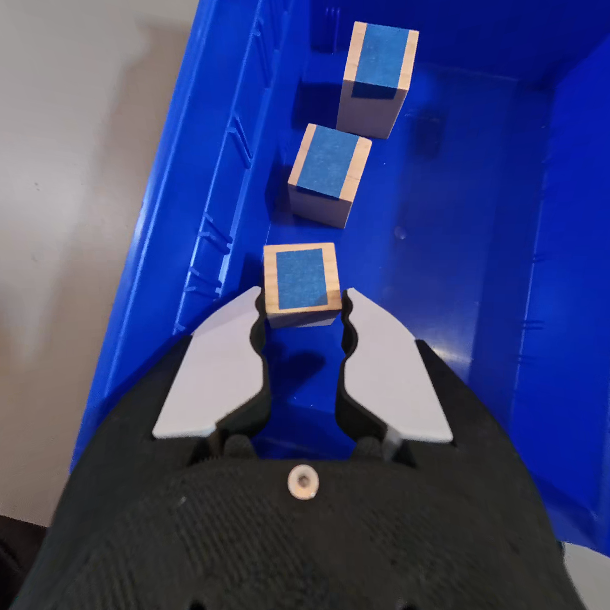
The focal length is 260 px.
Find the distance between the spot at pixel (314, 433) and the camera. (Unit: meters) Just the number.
0.144
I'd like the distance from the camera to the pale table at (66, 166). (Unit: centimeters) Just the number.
19.1
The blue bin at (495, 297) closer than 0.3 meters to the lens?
yes
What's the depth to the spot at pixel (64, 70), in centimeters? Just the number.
19.9
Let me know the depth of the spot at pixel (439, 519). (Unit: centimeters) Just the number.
4.6
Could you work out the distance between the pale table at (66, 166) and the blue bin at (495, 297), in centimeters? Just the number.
32.5
